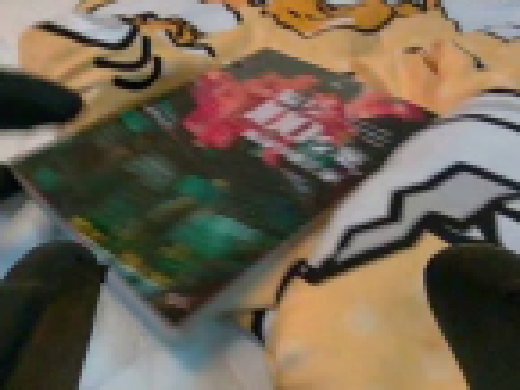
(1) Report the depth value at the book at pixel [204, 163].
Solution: 26.7 centimeters
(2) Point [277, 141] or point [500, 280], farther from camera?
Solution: Point [277, 141]
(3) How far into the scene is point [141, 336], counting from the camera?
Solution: 21.6 centimeters
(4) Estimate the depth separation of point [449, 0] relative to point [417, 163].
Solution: 32.1 centimeters
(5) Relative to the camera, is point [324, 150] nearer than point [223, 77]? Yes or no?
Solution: Yes
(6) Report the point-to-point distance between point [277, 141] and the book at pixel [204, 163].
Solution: 4.2 centimeters
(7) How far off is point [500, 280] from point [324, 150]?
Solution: 19.1 centimeters
